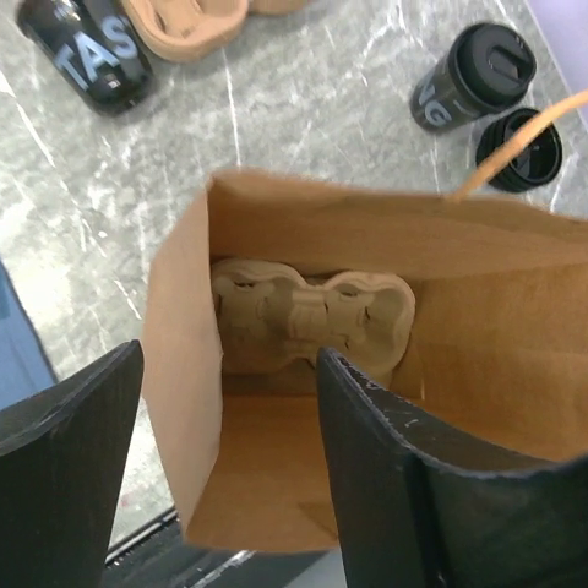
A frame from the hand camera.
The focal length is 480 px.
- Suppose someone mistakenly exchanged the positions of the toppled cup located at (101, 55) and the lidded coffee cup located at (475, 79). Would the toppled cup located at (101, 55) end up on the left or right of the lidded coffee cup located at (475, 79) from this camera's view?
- right
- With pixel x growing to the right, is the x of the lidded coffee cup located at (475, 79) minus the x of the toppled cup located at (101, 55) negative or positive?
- positive
